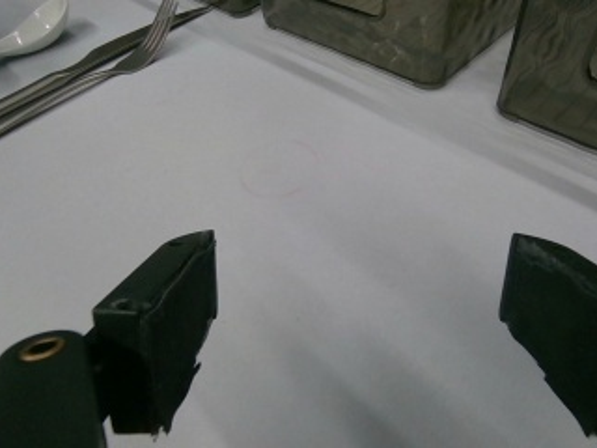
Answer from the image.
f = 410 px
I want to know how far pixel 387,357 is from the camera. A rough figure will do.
Close to 13 cm.

